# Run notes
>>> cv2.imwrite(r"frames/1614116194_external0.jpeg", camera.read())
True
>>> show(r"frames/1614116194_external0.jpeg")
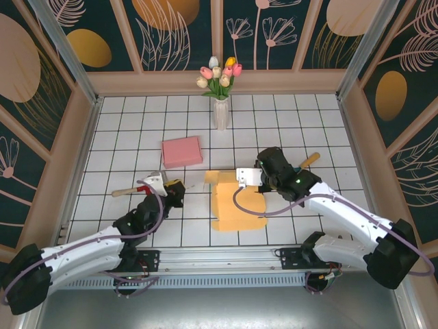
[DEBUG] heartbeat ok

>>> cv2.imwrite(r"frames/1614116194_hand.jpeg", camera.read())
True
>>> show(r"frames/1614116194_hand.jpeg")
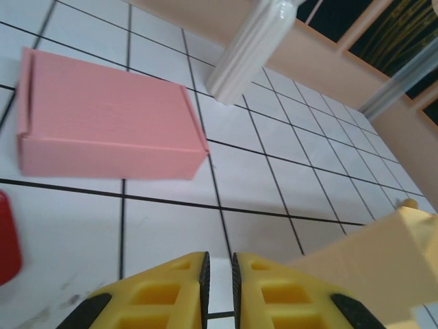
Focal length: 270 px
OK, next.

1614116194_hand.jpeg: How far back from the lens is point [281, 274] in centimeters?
7.3 centimetres.

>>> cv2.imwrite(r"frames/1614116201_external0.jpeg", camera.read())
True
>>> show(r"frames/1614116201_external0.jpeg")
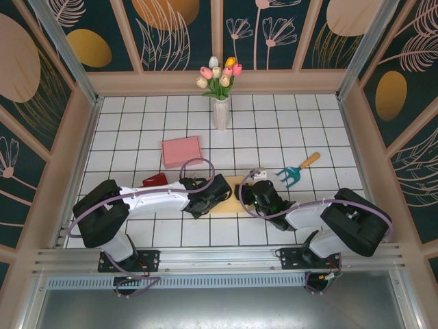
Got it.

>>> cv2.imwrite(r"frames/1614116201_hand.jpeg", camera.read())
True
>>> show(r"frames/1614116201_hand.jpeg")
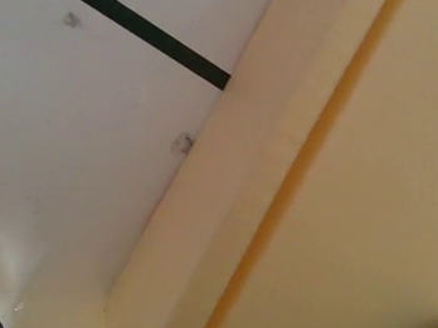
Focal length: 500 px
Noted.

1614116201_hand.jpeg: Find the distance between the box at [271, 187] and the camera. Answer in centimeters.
Somewhere near 7.8 centimetres.

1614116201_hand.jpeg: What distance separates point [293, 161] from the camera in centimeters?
It's roughly 7.9 centimetres from the lens.

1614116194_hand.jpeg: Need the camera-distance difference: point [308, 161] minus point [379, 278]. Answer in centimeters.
Around 31.6 centimetres deeper.

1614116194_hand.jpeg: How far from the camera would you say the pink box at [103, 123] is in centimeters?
The pink box at [103, 123] sits about 21.9 centimetres away.

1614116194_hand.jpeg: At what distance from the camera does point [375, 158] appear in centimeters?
I'd say 62.8 centimetres.

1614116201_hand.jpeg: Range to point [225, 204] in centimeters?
8.0 centimetres from the camera.

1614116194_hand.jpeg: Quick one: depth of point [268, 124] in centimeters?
It's about 45.6 centimetres away.

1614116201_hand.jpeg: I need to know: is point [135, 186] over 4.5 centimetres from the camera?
yes

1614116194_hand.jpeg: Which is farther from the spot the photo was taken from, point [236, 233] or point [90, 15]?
Point [90, 15] sits farther back.

